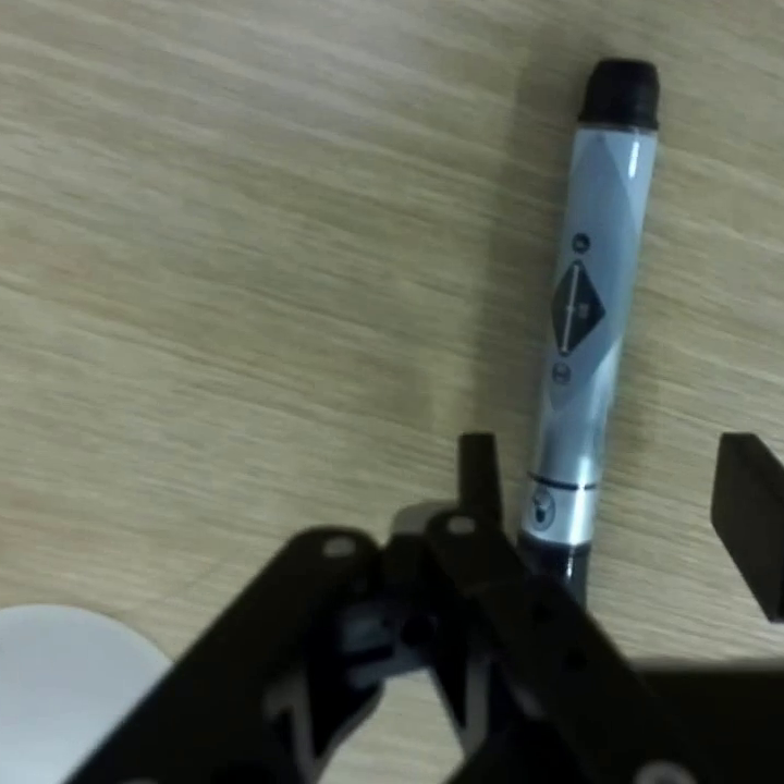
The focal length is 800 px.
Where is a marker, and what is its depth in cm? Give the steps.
Location: (615, 134)
Endpoints: (549, 322), (624, 333)
Apparent size = √((624 - 549)² + (333 - 322)²) = 76 px
Real size ≈ 1.5 cm
Depth = focal length · real size / apparent size = 800 · 1.5 / 76 = 15.8 cm
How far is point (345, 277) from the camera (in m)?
0.166
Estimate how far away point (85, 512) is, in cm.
17.7
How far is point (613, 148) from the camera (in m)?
0.149
